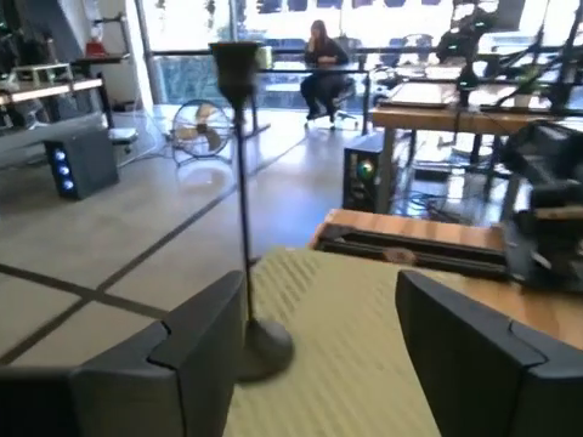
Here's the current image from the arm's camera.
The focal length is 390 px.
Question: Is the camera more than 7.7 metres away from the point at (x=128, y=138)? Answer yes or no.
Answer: No

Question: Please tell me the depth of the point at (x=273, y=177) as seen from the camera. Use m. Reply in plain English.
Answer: Roughly 3.43 metres.

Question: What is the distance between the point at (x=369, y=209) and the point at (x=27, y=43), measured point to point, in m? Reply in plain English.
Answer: Estimated: 3.09 metres.

